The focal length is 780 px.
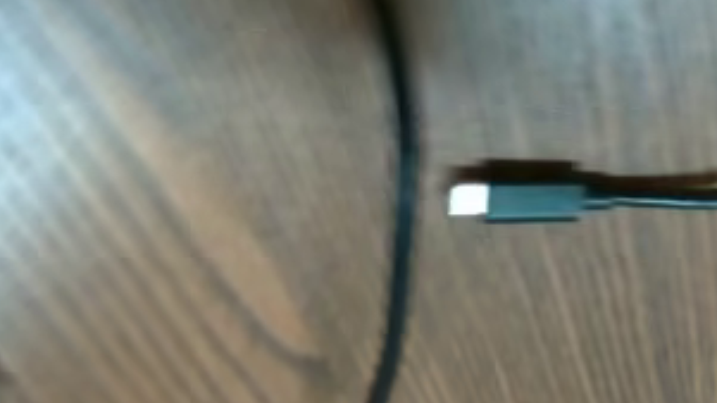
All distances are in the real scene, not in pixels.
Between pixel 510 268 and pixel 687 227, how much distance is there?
4.3 centimetres

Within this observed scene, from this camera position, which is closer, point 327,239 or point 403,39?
point 403,39

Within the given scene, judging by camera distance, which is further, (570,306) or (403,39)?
(570,306)

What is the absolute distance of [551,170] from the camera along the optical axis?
0.178 meters

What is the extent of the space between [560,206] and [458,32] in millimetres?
46

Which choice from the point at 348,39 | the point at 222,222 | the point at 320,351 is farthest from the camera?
the point at 320,351

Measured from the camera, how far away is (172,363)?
0.678ft

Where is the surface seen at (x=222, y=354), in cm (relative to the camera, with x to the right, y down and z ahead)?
(-3.6, 4.1, 20.5)

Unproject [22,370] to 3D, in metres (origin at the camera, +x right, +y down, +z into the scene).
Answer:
(-0.091, 0.046, 0.206)

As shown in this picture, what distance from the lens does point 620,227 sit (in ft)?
0.613

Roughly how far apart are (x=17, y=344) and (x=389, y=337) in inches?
3.87

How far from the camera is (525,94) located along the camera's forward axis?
16.7cm

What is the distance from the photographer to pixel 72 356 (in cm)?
20.4

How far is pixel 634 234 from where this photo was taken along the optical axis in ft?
0.618

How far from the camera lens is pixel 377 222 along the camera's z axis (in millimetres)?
184

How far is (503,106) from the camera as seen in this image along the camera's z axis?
168 mm

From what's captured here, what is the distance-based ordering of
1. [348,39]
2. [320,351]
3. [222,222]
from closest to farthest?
[348,39]
[222,222]
[320,351]

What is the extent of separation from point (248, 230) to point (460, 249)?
0.169 ft

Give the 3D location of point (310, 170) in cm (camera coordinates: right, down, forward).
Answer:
(-1.1, -0.7, 17.6)

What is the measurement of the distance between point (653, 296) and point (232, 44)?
123mm

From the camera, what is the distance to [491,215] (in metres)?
0.175
